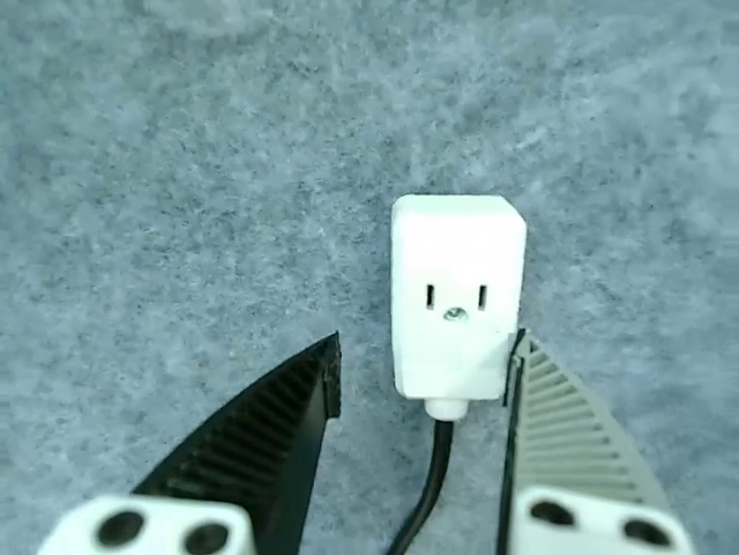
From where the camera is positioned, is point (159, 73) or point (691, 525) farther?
point (691, 525)

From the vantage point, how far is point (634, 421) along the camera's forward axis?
15.7cm

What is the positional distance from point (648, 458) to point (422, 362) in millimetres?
90

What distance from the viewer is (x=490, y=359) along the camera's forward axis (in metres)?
0.124

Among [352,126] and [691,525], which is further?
[691,525]

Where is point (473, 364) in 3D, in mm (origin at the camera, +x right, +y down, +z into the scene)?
(25, 21, 125)

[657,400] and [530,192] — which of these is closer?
[530,192]

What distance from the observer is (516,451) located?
8.8 centimetres

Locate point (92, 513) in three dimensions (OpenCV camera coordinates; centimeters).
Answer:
(-3.8, 3.2, 7.1)

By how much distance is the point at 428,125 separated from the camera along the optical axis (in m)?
0.125

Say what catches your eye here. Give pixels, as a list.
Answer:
- white outlet socket [456,295]

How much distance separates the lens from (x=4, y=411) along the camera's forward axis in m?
0.157

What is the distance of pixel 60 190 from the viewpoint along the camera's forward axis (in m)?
0.132

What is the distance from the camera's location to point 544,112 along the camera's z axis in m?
0.124

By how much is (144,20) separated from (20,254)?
7.0cm

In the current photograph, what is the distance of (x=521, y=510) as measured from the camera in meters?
0.073

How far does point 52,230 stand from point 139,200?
2.5cm

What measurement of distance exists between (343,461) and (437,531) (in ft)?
0.136
